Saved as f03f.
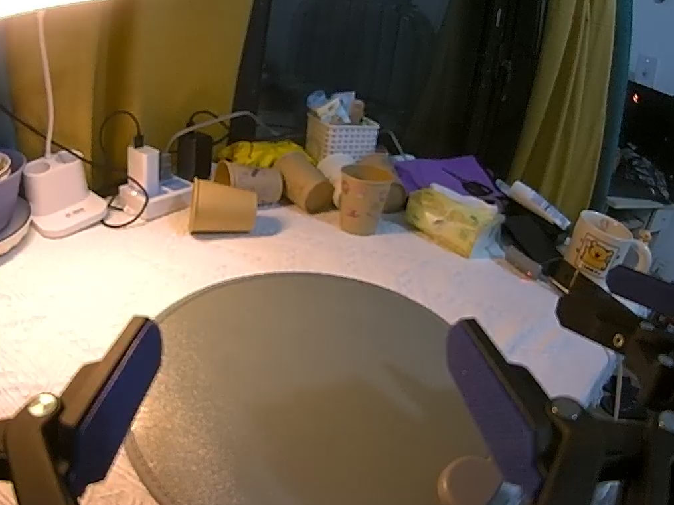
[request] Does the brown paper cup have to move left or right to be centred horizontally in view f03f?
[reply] right
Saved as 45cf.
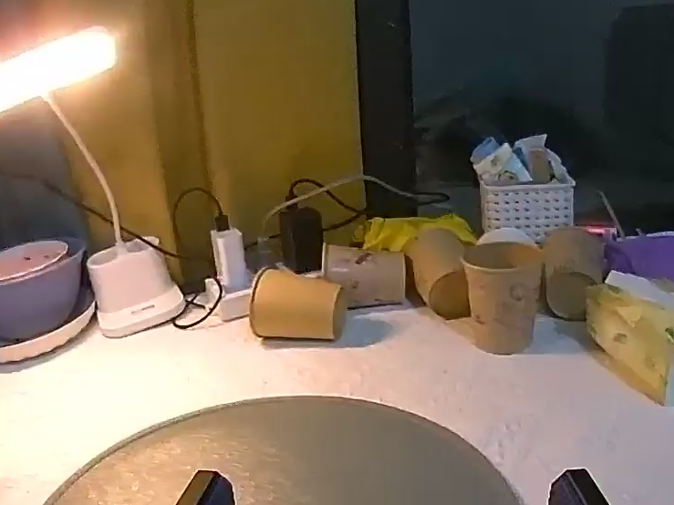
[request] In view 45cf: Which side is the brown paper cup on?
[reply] right
